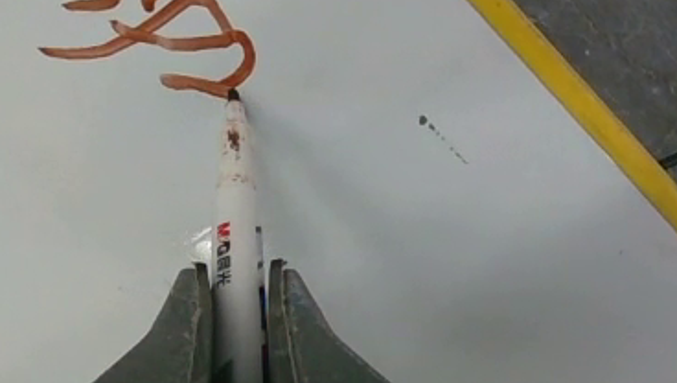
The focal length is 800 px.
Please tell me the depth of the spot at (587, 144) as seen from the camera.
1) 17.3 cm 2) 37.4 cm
1) 17.3 cm
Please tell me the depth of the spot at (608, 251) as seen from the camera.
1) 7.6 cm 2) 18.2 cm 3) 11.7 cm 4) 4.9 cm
2) 18.2 cm
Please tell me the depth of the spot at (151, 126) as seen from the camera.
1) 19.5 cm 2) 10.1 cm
1) 19.5 cm
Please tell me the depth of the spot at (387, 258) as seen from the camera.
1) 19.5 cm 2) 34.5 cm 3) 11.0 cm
1) 19.5 cm
